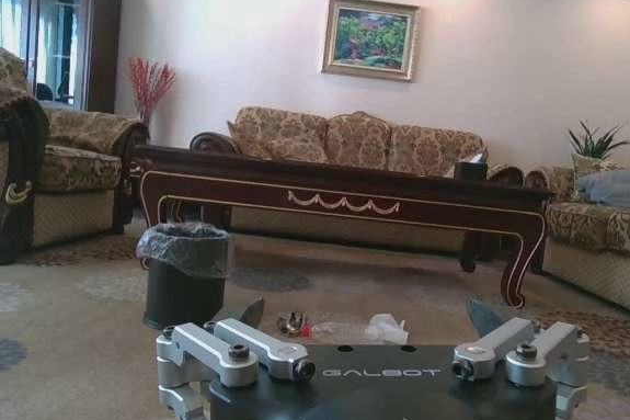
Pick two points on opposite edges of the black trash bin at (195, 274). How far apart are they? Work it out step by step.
Physical size ≈ 20.8 cm
Edge pixels: (148, 277), (225, 273)
Apparent size = √((225 - 148)² + (277 - 273)²) = 77 px
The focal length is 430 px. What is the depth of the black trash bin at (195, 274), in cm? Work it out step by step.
Depth = focal length · physical size / apparent size = 430 · 20.8 / 77 = 116.2 cm
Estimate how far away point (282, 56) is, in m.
3.82
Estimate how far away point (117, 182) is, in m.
2.31
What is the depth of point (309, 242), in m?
2.96
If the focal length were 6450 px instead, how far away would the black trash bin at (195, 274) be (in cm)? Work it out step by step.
Depth = focal length · physical size / apparent size = 6450 · 20.8 / 77 = 1742.3 cm
